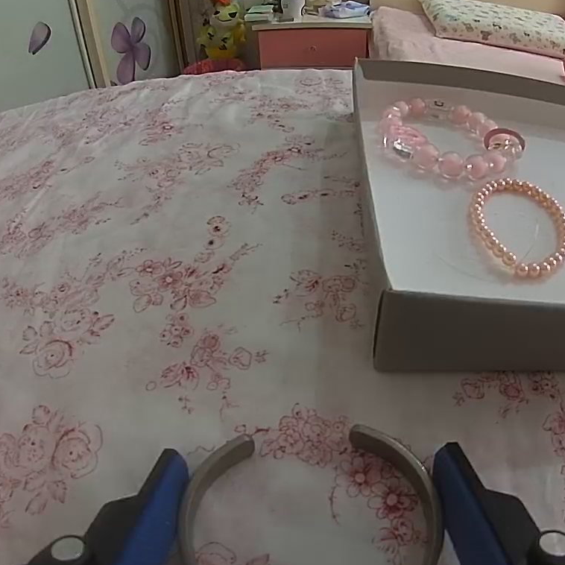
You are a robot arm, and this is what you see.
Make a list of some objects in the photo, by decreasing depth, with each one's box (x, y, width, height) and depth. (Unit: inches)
1. pink nightstand: [250, 16, 122, 53], 59.8 in
2. pink bead bracelet: [379, 98, 146, 83], 8.3 in

